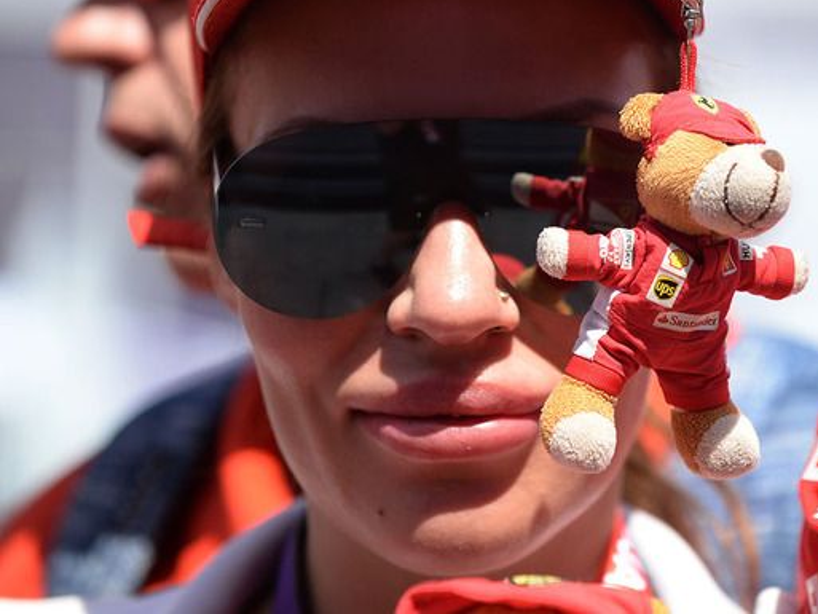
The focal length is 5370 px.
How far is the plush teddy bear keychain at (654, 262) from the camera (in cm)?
151.0
